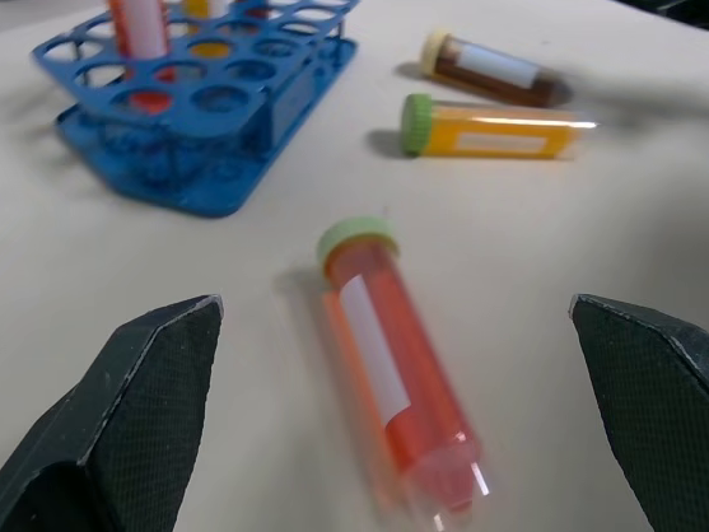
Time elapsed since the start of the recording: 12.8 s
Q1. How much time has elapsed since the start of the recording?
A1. The elapsed time is 12.8 s.

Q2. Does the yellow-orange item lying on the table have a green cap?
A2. Yes, it does.

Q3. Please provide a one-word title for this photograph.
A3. Samples

Q4. The surface at (597, 158) is how far from the camera? (in cm)
A4. 31.4

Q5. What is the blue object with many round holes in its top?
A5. A test tube rack

